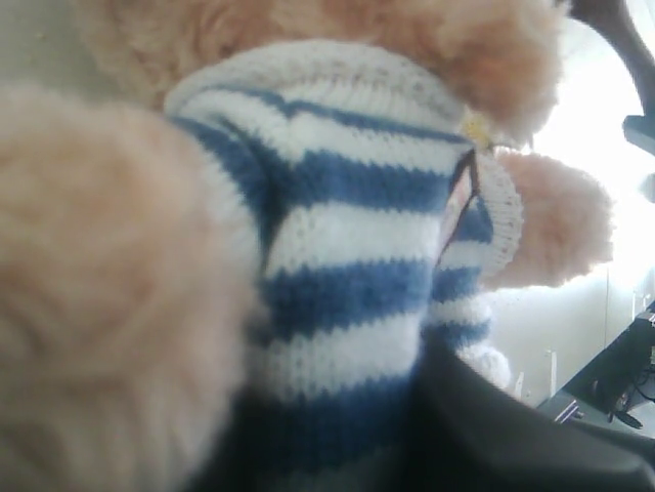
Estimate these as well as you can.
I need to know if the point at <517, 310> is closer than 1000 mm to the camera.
yes
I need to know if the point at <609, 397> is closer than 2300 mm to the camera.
yes
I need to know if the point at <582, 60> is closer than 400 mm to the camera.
no
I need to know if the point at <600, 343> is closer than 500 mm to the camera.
no
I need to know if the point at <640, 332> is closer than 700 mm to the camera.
no
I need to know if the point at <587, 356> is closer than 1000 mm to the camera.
yes
